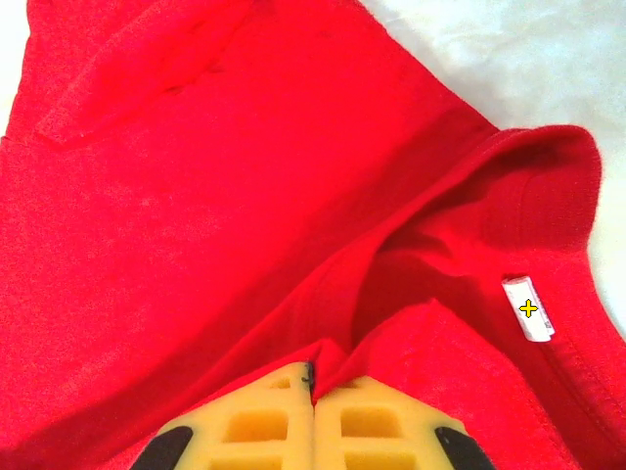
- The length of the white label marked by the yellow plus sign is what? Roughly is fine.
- 3 cm
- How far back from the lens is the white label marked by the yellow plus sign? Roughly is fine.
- 15 cm
